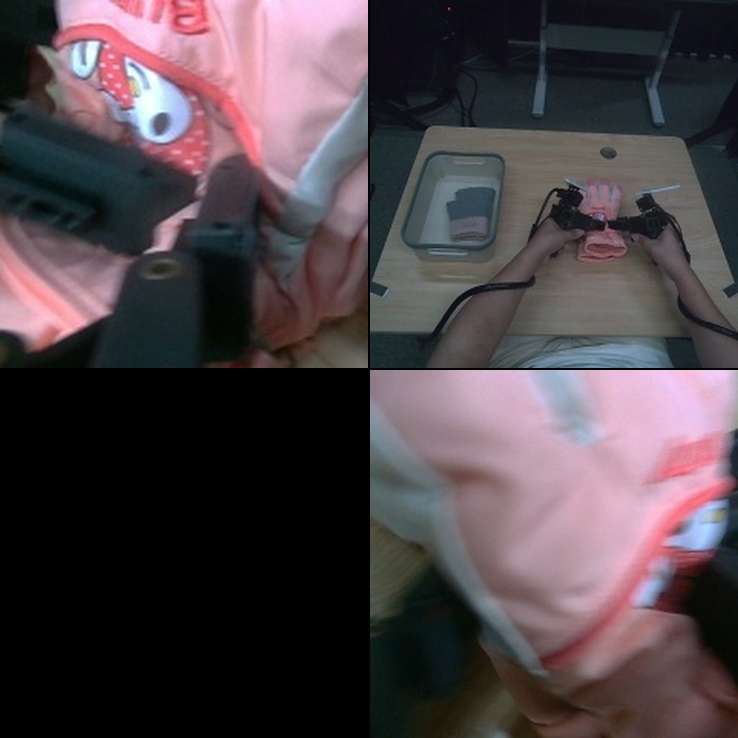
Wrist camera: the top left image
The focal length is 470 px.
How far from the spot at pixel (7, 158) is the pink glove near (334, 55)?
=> 0.055 m.
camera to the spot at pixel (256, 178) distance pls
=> 0.088 m.
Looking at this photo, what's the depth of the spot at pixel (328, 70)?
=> 0.074 m.
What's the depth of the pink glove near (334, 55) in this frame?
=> 0.072 m.
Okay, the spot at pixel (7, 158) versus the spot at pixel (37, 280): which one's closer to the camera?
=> The spot at pixel (7, 158).
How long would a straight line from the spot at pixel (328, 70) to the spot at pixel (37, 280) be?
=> 0.074 m.
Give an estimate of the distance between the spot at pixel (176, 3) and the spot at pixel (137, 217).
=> 0.045 m.
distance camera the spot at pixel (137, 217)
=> 0.082 m.
